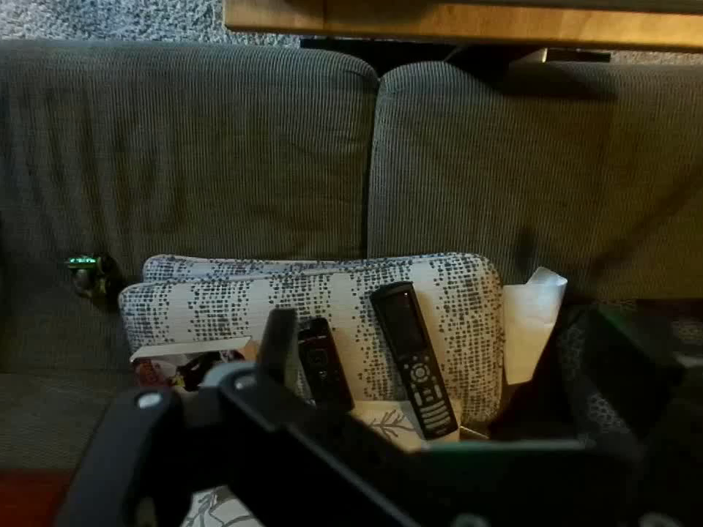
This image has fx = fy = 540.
The distance between the lens and the book @ column 184, row 365 is 30.0 inches.
The distance between the lens and the longer remote @ column 415, row 358 is 29.2 inches.
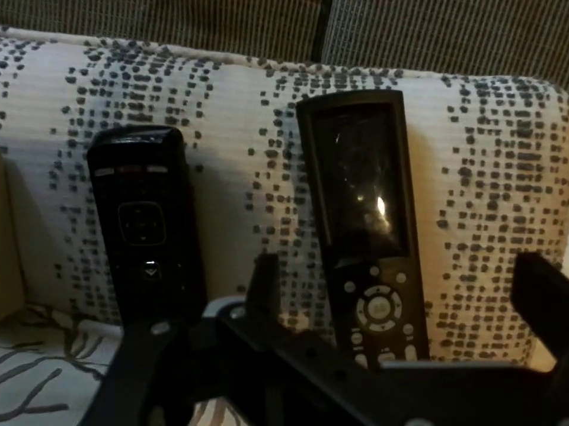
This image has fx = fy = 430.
The distance between the lens and the dotted cushion @ column 504, row 194 is 10.2 inches.
The distance between the lens and the point at column 568, row 67 is 13.9 inches.
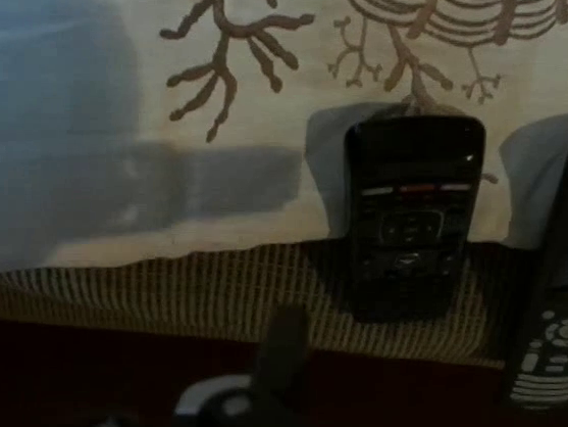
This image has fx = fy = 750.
The distance between the lens and the shorter remote @ column 413, row 216 is 11.7 inches.
The distance between the lens and the point at column 332, row 343 is 16.8 inches.
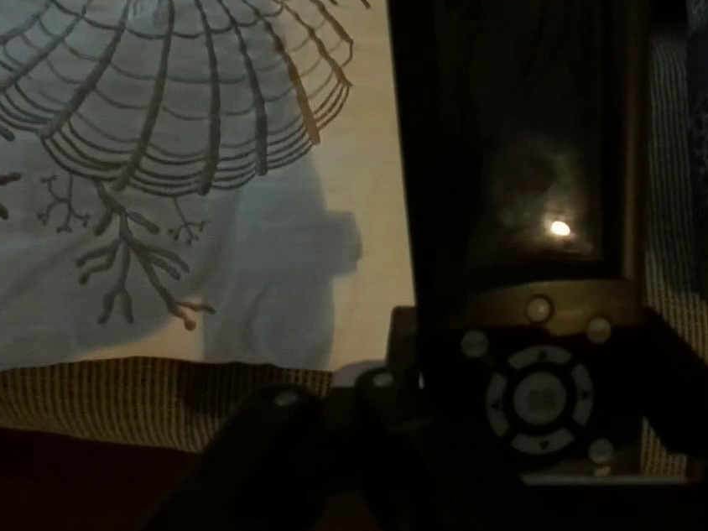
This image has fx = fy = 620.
The distance between the lens and the pillow @ column 372, row 219 is 12.3 inches.
The distance between the lens and the remote @ column 536, row 176 is 5.2 inches.
